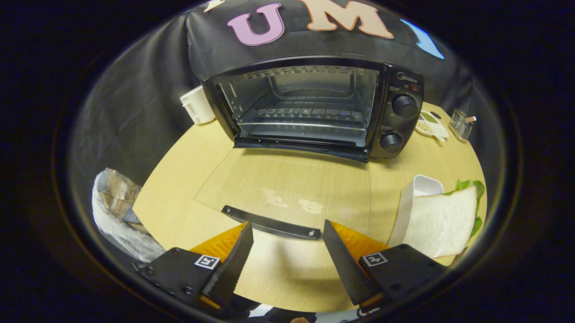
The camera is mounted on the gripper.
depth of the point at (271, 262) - 0.179 m
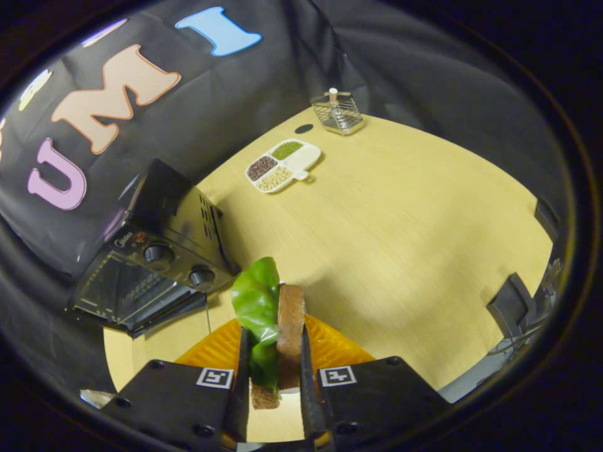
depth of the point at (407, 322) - 0.189 m
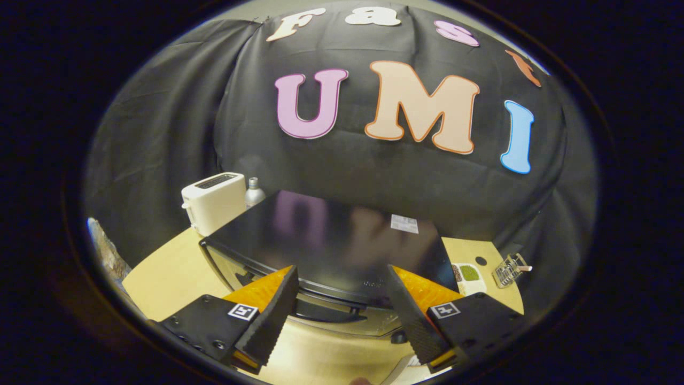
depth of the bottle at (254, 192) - 0.430 m
